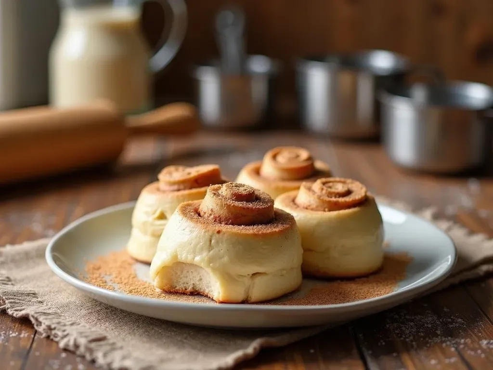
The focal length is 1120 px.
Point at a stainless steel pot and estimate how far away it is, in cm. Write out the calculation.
Location: (346, 91)
Endpoints: (300, 116), (407, 59)
Apparent size = √((407 - 300)² + (116 - 59)²) = 121 px
Physical size ≈ 10.9 cm
Distance = focal length × physical size / apparent size = 1120 × 10.9 / 121 = 100.9 cm
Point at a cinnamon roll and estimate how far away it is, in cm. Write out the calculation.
Location: (228, 247)
Endpoints: (156, 252), (300, 244)
Apparent size = √((300 - 156)² + (252 - 244)²) = 144 px
Physical size ≈ 7.4 cm
Distance = focal length × physical size / apparent size = 1120 × 7.4 / 144 = 57.6 cm
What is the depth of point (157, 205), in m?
0.63
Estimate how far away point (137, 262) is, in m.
0.64
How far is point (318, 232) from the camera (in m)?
0.61
